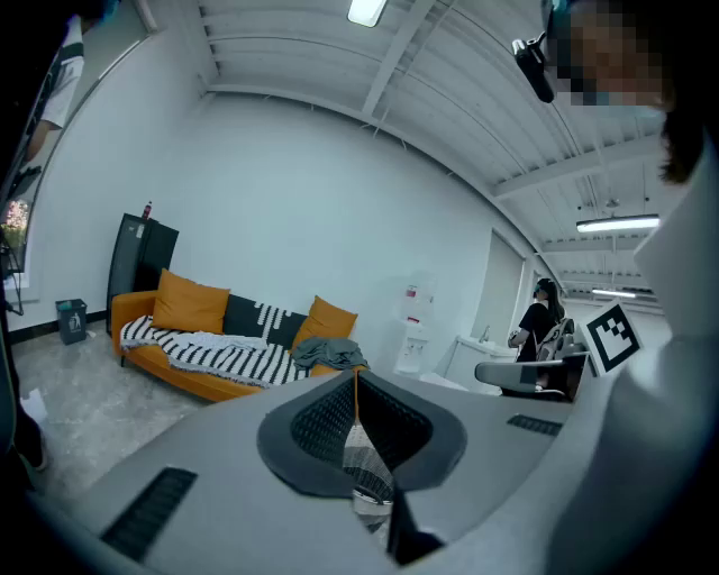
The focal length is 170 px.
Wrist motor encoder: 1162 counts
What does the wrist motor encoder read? The wrist motor encoder reads 1162 counts.
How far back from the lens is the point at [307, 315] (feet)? Roughly 4.6 ft
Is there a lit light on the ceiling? Yes, there are lit lights on the ceiling.
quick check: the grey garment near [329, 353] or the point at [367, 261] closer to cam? The grey garment near [329, 353]
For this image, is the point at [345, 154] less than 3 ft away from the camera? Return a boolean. False
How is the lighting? Fairly bright, with a cool tint
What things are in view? An orange sofa with cushions and blankets, a dark cabinet, a bin, a water dispenser, people, ceiling lights and a black-and-white marker are in view.
